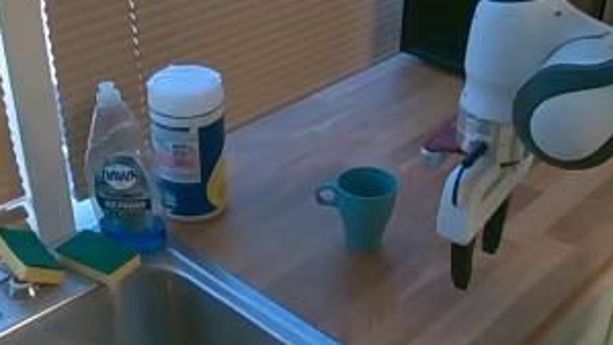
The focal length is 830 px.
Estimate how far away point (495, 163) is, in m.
0.879
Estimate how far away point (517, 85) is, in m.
0.827
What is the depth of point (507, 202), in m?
0.987
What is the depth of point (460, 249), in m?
0.930
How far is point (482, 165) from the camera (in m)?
0.872
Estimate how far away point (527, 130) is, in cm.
75.0
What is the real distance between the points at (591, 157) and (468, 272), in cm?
25.6
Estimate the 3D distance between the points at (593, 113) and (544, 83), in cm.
5.0
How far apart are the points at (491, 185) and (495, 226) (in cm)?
12.7
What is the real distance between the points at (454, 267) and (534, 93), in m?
0.282
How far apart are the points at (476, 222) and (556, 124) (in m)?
0.189
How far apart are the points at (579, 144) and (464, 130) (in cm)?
17.1
